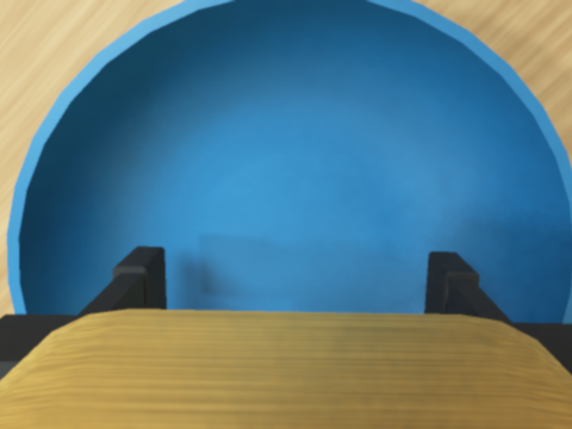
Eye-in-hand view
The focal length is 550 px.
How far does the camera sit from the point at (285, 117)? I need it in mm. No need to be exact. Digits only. 165
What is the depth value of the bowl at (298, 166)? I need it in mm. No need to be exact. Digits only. 170
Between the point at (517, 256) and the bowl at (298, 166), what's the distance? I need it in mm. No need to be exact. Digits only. 71
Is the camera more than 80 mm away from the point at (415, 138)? yes
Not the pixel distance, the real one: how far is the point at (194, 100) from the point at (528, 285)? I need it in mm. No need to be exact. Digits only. 110
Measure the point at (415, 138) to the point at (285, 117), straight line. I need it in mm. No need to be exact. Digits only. 40
